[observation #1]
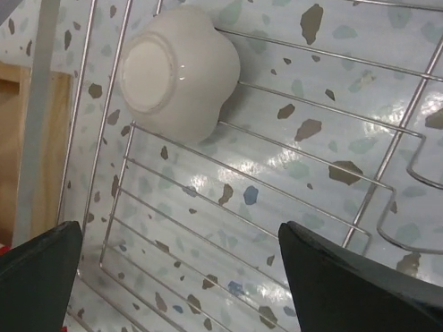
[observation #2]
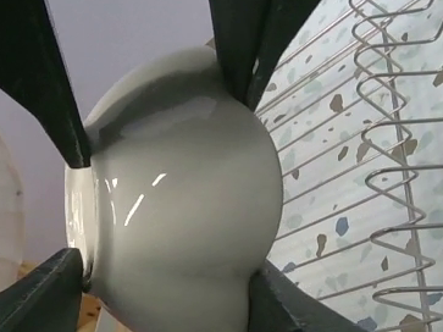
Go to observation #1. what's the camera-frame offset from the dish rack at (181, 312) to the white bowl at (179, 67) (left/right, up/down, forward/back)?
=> 0.1 centimeters left, 19.5 centimeters up and 11.0 centimeters back
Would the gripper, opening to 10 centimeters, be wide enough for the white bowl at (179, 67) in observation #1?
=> yes
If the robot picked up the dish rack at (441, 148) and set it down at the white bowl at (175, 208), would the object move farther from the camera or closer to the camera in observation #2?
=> closer
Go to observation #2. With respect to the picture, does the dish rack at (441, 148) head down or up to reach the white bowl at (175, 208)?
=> down
